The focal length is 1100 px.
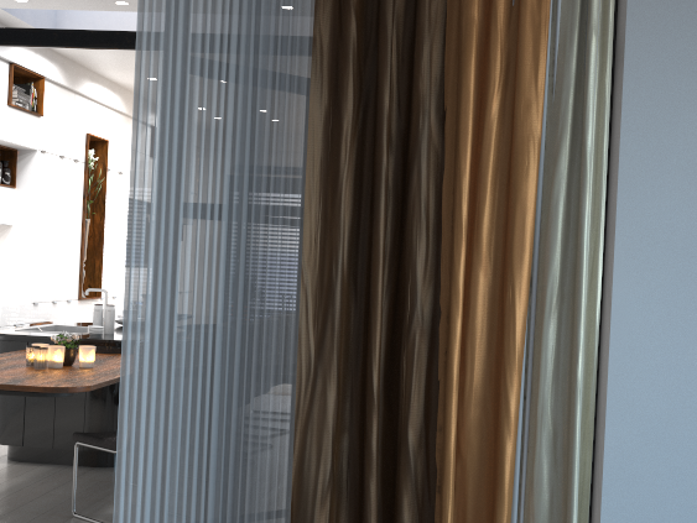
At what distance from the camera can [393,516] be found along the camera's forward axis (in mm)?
2987

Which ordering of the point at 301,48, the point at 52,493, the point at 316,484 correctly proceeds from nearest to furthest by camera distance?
the point at 316,484, the point at 301,48, the point at 52,493

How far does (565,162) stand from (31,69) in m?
7.92

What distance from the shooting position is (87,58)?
10.8 meters

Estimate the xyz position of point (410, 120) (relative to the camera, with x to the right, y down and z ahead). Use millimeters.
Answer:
(169, -385, 3000)

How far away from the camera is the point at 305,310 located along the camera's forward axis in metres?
2.94

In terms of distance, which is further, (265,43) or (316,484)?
(265,43)

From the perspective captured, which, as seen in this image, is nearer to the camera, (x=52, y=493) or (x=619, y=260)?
(x=619, y=260)

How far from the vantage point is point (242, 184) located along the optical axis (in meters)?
3.14

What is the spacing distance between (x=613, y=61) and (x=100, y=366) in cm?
408

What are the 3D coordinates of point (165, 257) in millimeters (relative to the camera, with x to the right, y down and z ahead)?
(-526, -10, 3160)

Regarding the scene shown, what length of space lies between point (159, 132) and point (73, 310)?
28.3ft

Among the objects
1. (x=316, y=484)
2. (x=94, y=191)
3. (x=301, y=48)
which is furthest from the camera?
(x=94, y=191)

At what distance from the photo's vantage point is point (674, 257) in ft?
9.92

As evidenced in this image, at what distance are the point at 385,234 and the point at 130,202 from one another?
762mm

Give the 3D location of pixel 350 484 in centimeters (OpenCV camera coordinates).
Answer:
(1, 61, 299)

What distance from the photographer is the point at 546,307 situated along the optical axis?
2.97 meters

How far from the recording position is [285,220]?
3116 mm

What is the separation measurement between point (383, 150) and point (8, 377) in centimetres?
340

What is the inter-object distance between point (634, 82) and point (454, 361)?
926 mm

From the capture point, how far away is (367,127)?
3.02m

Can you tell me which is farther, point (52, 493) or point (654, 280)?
point (52, 493)

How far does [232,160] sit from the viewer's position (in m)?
3.14
